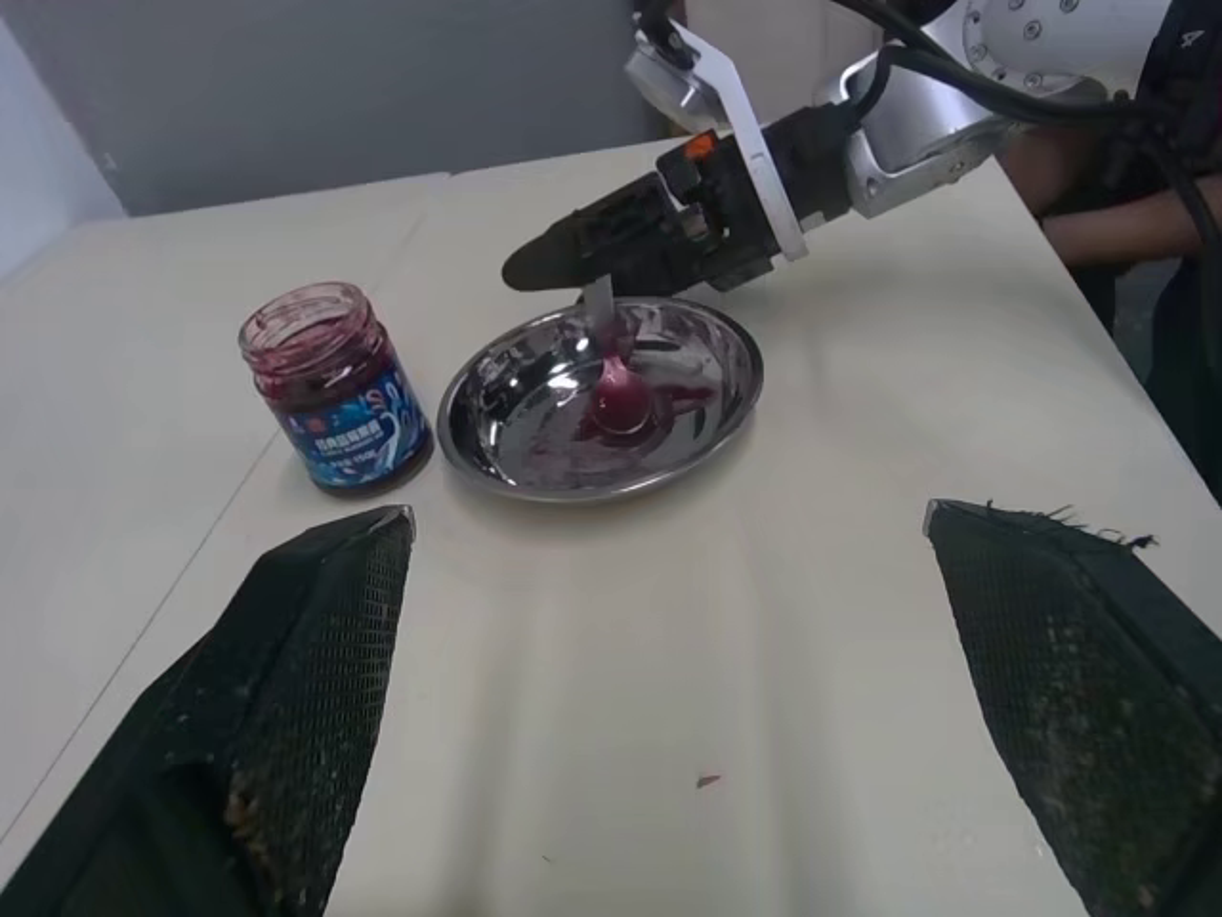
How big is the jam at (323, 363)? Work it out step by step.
Actual size ~ 8.8 cm
Endpoints: (291, 293), (379, 488)
Apparent size = sqrt((379 - 291)**2 + (488 - 293)**2) = 214 px
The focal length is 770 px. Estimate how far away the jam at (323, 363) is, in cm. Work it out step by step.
Depth = focal length * actual size / apparent size = 770 * 8.8 / 214 = 31.7 cm
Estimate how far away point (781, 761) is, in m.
0.217
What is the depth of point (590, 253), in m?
0.335
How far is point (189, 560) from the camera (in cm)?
33.9
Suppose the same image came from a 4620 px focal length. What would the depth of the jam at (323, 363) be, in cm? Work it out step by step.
Depth = focal length * actual size / apparent size = 4620 * 8.8 / 214 = 190.0 cm
